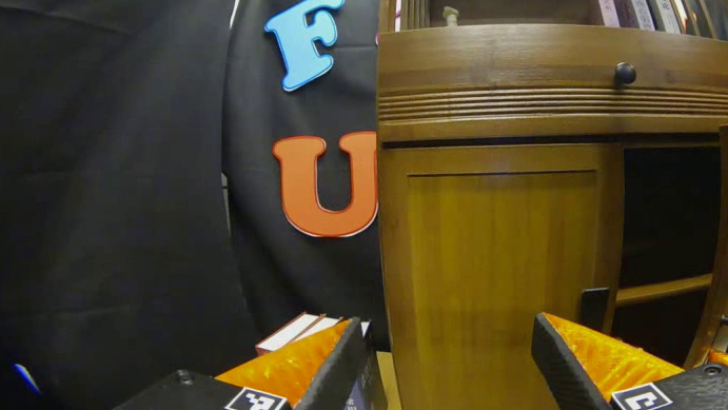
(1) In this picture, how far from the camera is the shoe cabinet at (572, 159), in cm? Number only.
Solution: 29.5
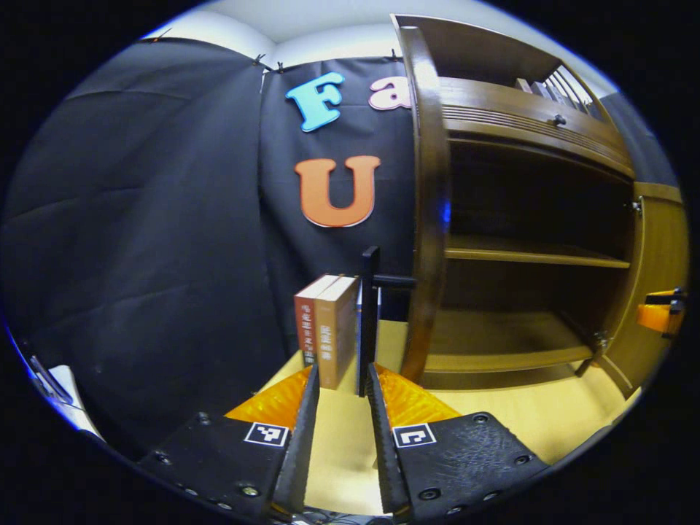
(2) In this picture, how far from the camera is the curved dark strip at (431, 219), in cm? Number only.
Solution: 32.8
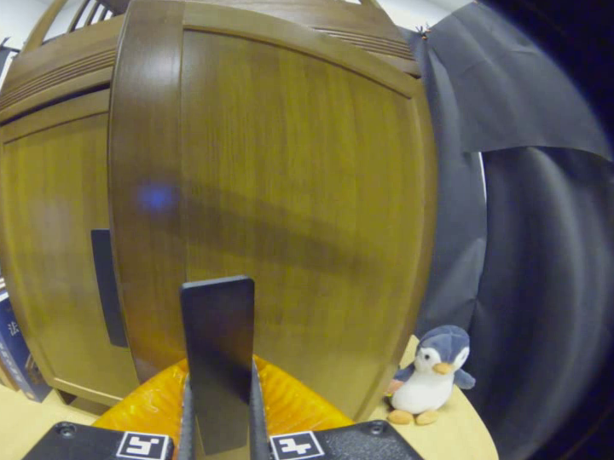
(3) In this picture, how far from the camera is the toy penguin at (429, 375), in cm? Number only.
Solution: 39.9
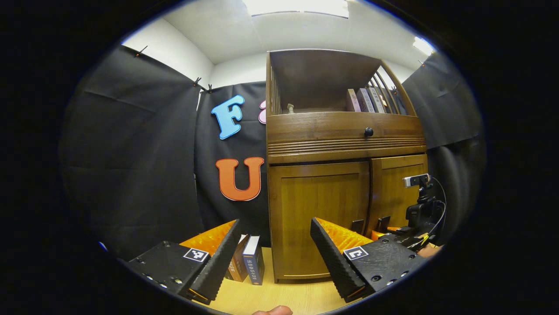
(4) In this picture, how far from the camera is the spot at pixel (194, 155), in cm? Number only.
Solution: 80.3
